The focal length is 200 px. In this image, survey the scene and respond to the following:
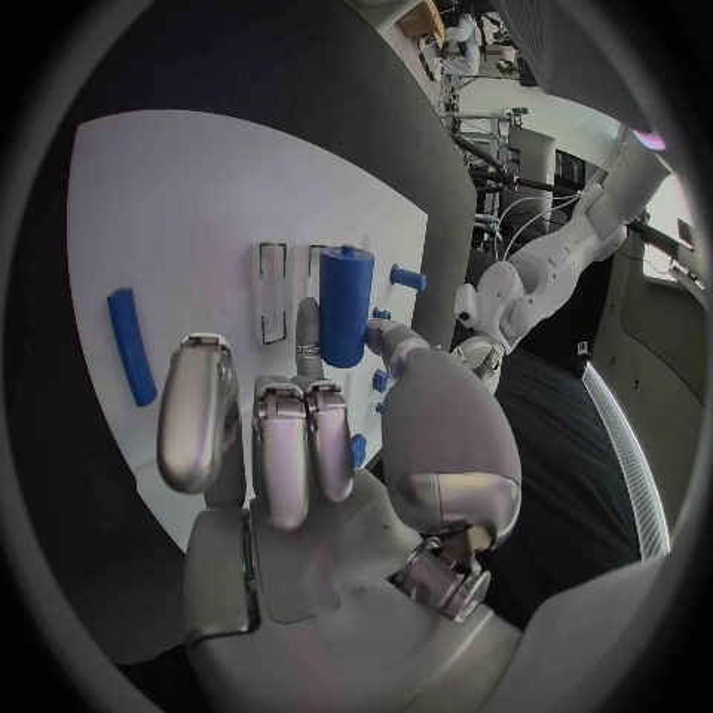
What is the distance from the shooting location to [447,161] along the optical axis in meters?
0.295

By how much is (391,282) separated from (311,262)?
0.435 ft

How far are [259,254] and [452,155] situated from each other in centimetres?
43.3

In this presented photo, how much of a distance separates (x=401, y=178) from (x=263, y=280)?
0.208 meters

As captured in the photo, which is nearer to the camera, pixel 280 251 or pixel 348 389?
pixel 280 251

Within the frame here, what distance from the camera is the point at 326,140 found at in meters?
0.124

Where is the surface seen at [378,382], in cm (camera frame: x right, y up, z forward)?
(3.4, -2.9, 26.6)

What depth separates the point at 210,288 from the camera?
10.1cm

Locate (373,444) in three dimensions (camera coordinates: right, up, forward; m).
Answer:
(0.039, -0.134, 0.360)

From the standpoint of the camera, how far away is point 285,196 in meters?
0.118

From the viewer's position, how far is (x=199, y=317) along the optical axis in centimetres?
10.0

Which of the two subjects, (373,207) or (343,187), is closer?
(343,187)

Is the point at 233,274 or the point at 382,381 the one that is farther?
the point at 382,381

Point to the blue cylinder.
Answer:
[343,305]

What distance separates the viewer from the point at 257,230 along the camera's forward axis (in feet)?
0.369

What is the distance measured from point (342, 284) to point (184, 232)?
0.309 ft

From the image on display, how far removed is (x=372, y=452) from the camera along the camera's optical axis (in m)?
0.367

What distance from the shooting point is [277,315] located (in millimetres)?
132
